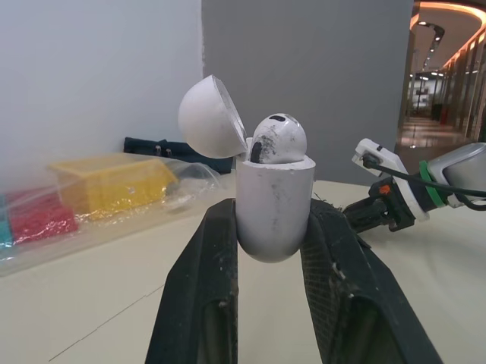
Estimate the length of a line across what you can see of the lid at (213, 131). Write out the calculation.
True size ≈ 2.0 cm
Opposite edges: (192, 87), (226, 156)
Size in the image = sqrt((226 - 192)^2 + (156 - 87)^2) = 77 px
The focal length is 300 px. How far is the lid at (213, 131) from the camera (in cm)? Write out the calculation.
Distance = focal length * true size / size in the image = 300 * 2.0 / 77 = 7.8 cm
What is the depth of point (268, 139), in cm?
7.7
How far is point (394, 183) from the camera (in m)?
0.33
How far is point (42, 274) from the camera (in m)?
0.29
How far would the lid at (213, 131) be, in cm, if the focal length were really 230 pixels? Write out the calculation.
Distance = focal length * true size / size in the image = 230 * 2.0 / 77 = 6.0 cm
